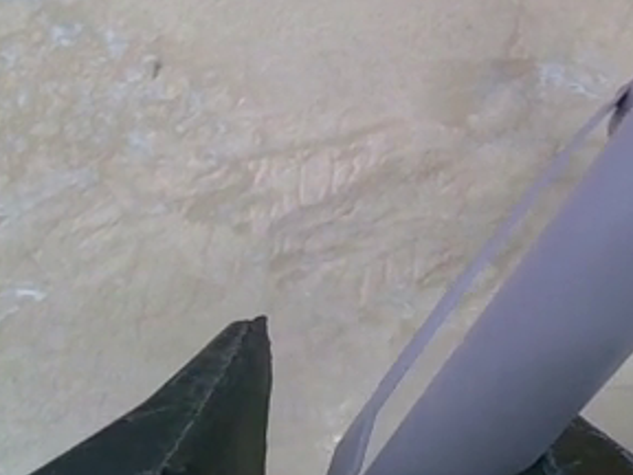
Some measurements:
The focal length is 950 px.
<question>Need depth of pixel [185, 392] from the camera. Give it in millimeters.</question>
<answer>119 mm</answer>
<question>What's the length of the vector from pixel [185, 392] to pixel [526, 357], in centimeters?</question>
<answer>4.9 cm</answer>
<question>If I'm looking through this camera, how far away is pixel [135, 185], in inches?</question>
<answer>10.2 in</answer>
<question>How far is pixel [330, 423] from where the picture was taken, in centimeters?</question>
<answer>24.0 cm</answer>
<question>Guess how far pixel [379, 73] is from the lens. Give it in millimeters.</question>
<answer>267 mm</answer>
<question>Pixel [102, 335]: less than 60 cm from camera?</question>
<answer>yes</answer>
